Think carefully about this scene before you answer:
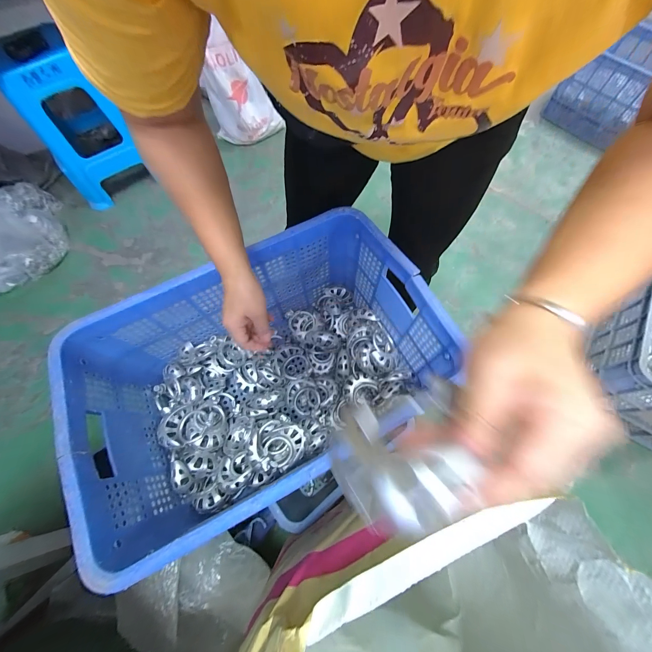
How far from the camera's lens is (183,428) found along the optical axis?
1.770 ft

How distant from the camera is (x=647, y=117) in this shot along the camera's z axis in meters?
0.188

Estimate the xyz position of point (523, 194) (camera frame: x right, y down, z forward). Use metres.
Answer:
(0.898, -0.599, 1.252)

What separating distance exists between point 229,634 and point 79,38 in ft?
3.105

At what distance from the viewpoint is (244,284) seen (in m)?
0.368

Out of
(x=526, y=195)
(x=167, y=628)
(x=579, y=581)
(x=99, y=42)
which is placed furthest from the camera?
(x=526, y=195)

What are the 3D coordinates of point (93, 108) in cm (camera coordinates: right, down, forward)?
(-100.5, -94.0, 118.8)

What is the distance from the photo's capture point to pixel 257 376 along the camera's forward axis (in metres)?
0.604

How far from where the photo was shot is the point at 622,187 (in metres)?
0.172

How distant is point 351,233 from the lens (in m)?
0.506

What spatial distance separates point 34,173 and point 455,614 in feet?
6.364

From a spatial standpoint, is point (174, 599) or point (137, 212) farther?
point (137, 212)

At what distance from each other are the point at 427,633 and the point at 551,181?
163.0 centimetres

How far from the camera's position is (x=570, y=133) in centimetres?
132.8

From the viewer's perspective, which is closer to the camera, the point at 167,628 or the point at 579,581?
the point at 579,581

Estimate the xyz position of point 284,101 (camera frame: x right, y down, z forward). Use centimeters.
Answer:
(-3.6, -19.6, 24.1)

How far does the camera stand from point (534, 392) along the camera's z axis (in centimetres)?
13.5

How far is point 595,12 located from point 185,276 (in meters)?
0.458

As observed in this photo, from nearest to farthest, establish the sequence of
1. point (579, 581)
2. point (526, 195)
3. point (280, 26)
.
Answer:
point (280, 26) → point (579, 581) → point (526, 195)

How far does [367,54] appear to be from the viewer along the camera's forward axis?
0.162 meters

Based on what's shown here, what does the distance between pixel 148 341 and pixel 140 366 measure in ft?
0.261

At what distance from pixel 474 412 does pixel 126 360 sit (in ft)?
1.907

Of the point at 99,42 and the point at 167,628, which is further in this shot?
the point at 167,628
